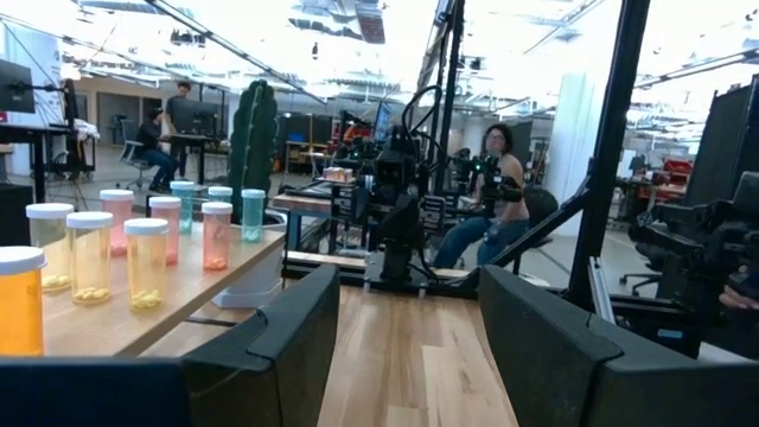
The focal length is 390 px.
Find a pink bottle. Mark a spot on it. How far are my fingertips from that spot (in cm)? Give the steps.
Where the fingertips would meet: pixel (417, 283), depth ≈ 11.0 cm
Pink bottle: pixel (116, 199), depth ≈ 35.8 cm
Ahead = object depth - fingertip depth = 35.8 - 11.0 = 24.8 cm
Right of the fingertips ≈ -25.9 cm
Down from the fingertips ≈ -3.5 cm
Straight-line distance = √(ahead² + right² + down²) = √(24.8² + (-25.9)² + (-3.5)²) = 36.0 cm
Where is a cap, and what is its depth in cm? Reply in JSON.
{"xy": [43, 211], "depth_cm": 26.9}
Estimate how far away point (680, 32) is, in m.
4.026
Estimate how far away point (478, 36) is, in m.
4.535
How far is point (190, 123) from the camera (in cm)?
483.3
